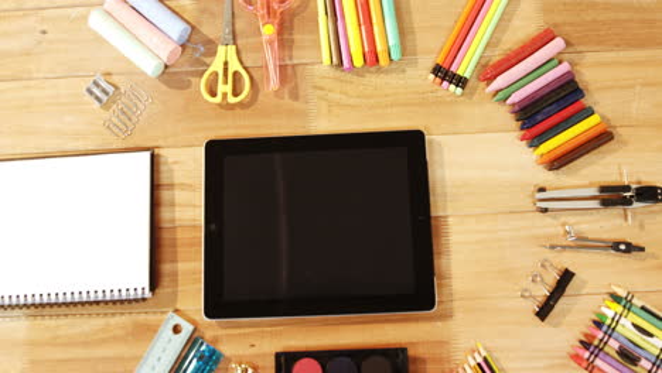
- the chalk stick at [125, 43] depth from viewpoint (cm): 90.6
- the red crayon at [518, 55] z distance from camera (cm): 89.2
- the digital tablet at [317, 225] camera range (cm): 86.5
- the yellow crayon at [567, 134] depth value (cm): 87.9
